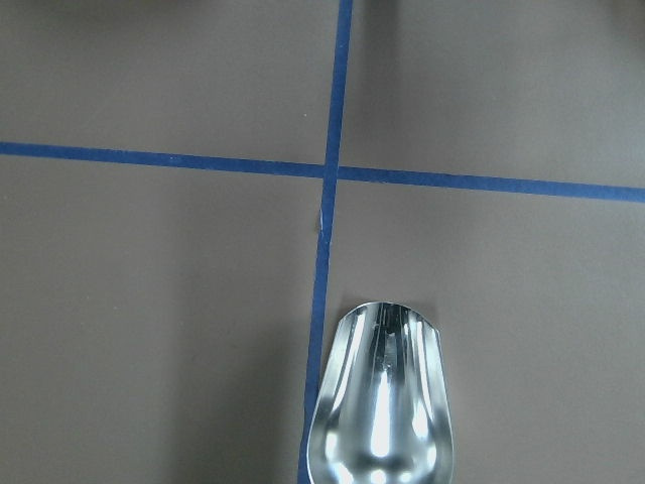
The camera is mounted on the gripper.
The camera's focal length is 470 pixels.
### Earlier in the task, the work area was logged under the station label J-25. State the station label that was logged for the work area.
The work area was logged under station label J-25.

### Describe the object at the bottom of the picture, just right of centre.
It is a shiny, silver-coloured object with a smooth, curved shape that narrows towards the top, resembling a metal scoop.

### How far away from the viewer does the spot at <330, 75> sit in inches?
Approx. 13.7 inches

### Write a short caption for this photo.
A shiny metallic object rests on a grey surface marked with crossing blue lines.

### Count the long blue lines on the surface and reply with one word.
Two

